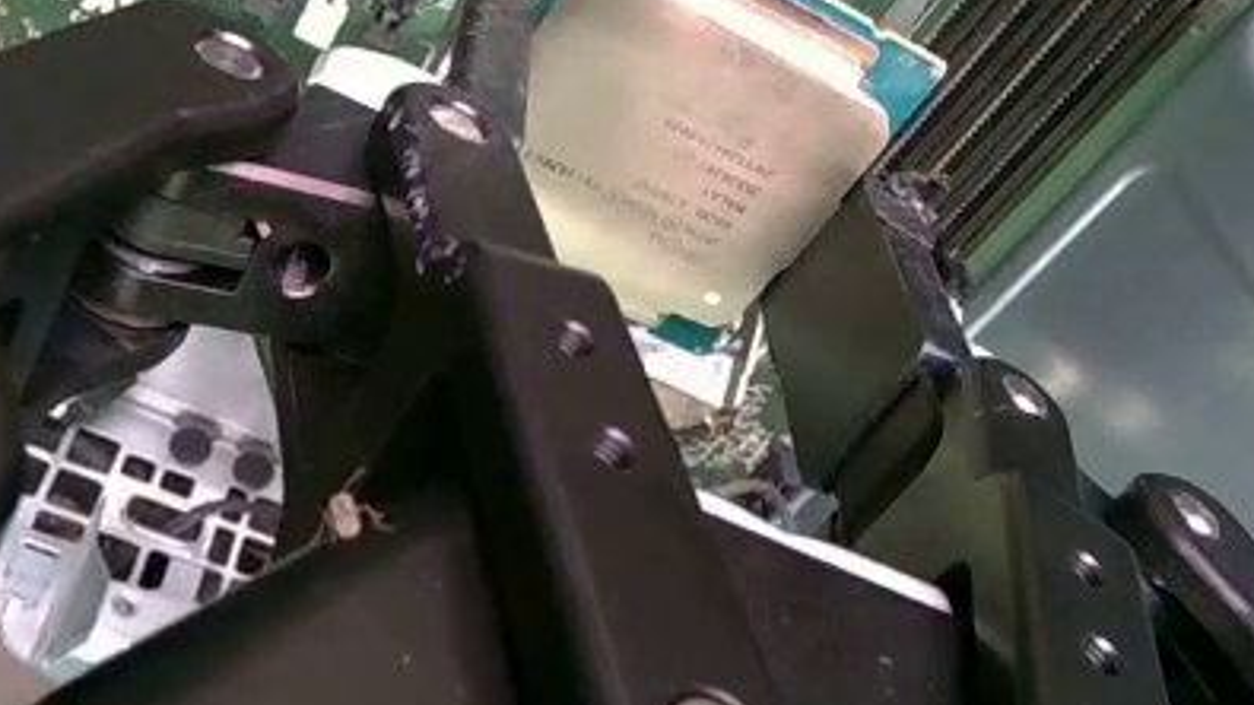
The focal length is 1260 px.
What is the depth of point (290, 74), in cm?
10.6
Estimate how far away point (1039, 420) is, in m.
0.119
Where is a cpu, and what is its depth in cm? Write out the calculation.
Position in the image: (706, 169)
Opposite edges: (532, 42), (829, 214)
Apparent size = √((829 - 532)² + (214 - 42)²) = 343 px
True size ≈ 4.2 cm
Depth = focal length · true size / apparent size = 1260 · 4.2 / 343 = 15.4 cm
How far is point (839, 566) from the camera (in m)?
0.092
